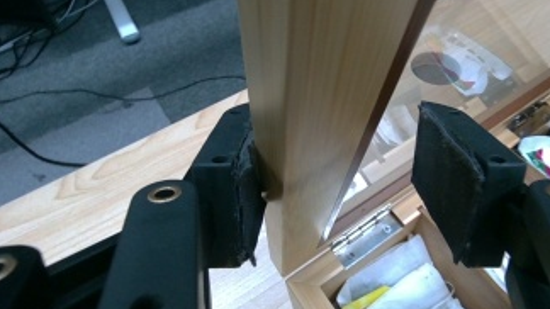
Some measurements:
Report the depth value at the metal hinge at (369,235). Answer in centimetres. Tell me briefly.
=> The z-distance from the camera to the metal hinge at (369,235) is 19.0 cm.
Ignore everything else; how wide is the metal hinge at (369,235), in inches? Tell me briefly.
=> From the image, the width of the metal hinge at (369,235) is estimated at 0.6 in.
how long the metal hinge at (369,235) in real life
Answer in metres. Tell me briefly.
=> Measured end to end, the metal hinge at (369,235) is approximately 0.036 m.
